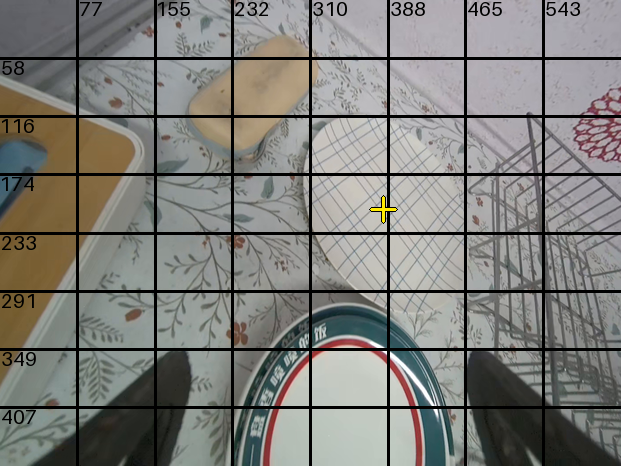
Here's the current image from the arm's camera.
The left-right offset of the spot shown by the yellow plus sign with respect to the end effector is 73 millimeters to the right.
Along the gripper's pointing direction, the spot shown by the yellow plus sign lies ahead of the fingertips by 267 millimeters.
